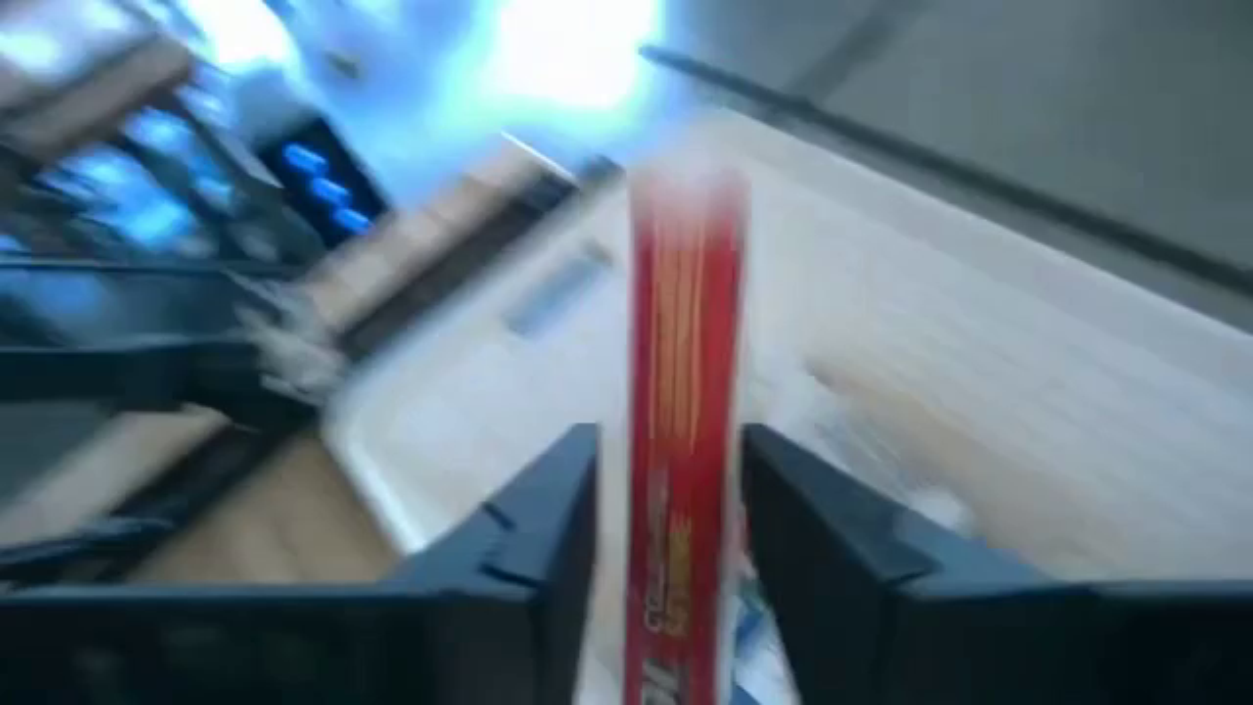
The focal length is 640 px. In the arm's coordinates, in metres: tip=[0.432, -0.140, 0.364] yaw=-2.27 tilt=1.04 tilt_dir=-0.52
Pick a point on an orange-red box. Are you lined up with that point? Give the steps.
Orange-red box: pixel (686, 414)
Where the gripper would land if lowered straight down: (687, 462)
Gap right in the image ≈ 0.005 m
Gap up in the image ≈ -0.003 m
Image right, in the arm's axes = (cos(yaw), sin(yaw)) = (cos(-2.27), sin(-2.27)) = (-0.644, -0.765)
Image up, in the arm's axes = (-sin(yaw), cos(yaw)) = (0.765, -0.644)
Move = gap right × image right + gap up × image up = 0.005 × (-0.644, -0.765) + (-0.003) × (0.765, -0.644) = (-0.006, -0.002) m
Goal = tip + move = (0.432, -0.140) + (-0.006, -0.002) = (0.426, -0.142) m
Length of the move = √((-0.006)² + (-0.002)²) = 0.006 m
Lined up (within 0.02 m)? 0.006 < 0.02, so yes
